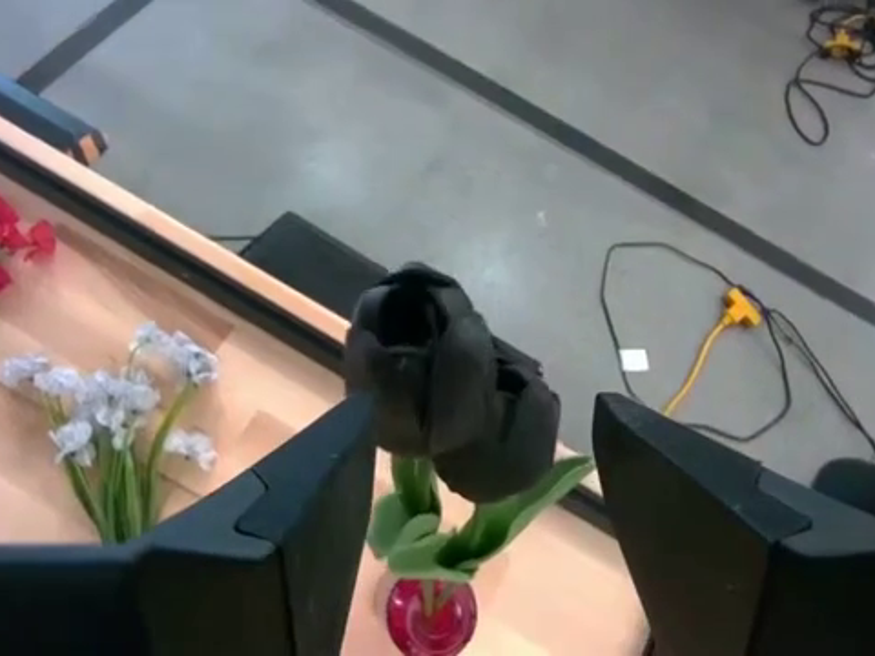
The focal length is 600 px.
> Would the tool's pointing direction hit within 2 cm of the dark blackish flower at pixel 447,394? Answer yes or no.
Yes
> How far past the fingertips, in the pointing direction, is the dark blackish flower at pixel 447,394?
1.5 cm from the fingertips.
